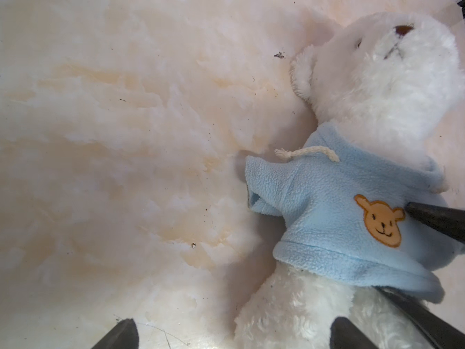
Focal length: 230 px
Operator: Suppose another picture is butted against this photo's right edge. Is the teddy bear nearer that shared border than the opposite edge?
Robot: Yes.
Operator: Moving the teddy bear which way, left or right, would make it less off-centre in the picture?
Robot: Left.
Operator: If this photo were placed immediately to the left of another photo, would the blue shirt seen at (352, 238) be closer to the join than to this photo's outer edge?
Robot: Yes.
